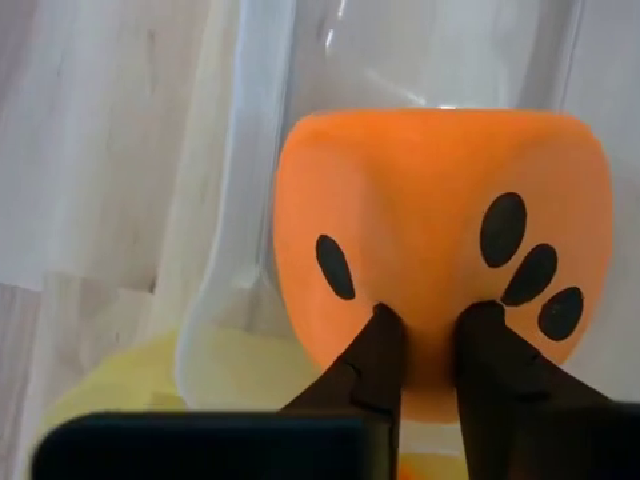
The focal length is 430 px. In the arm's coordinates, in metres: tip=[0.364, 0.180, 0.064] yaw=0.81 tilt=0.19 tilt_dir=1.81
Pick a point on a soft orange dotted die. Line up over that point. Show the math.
Soft orange dotted die: at (444, 227)
Where the gripper would land: (386, 255)
Gap right in the image ≈ 0.001 m
Gap up in the image ≈ 0.027 m
Image right, in the arm's axes = (cos(yaw), sin(yaw)) = (cos(0.81), sin(0.81)) = (0.689, 0.724)
Image up, in the arm's axes = (-sin(yaw), cos(yaw)) = (-0.724, 0.689)
Move = gap right × image right + gap up × image up = 0.001 × (0.689, 0.724) + 0.027 × (-0.724, 0.689) = (-0.019, 0.019) m
Target = tip + move = (0.364, 0.180) + (-0.019, 0.019) = (0.345, 0.199) m
Distance to move = √((-0.019)² + 0.019²) = 0.027 m
Lined up already (within 0.02 m)? 0.027 ≥ 0.02, so no
